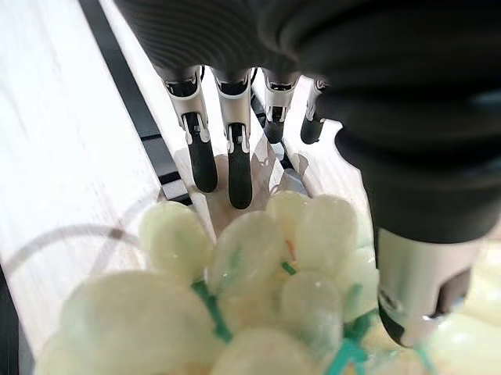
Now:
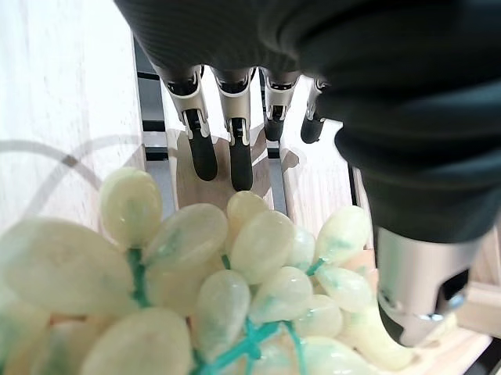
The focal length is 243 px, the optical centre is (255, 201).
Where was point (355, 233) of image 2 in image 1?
hidden
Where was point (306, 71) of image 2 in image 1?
on the gripper
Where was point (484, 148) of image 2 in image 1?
on the gripper
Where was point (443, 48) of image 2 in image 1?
on the gripper
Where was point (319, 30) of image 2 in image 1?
on the gripper
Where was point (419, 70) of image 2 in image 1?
on the gripper
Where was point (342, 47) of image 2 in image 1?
on the gripper
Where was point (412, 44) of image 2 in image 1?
on the gripper
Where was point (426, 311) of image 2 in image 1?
on the gripper
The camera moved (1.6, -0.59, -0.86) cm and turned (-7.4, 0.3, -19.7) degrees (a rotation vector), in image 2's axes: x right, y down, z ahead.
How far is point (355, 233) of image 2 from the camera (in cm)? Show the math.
In image 1: hidden, so can't triangulate
Depth ~ 11.7 cm
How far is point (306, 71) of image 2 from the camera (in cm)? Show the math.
In image 1: it moves with the camera, so can't triangulate
Depth ~ 5.7 cm
